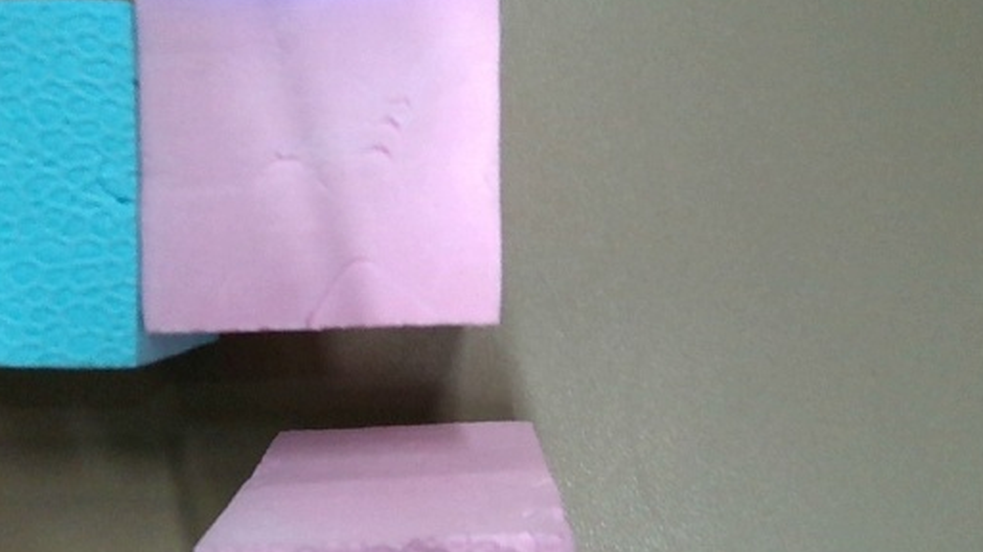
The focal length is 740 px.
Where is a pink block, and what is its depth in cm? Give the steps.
Location: (320, 192)
Endpoints: (142, 138), (497, 138)
Apparent size = 497 - 142 = 355 px
Real size ≈ 5.9 cm
Distance = focal length × real size / apparent size = 740 × 5.9 / 355 = 12.3 cm
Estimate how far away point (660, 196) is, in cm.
18.8
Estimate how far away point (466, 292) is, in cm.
12.6
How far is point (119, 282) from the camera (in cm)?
12.1
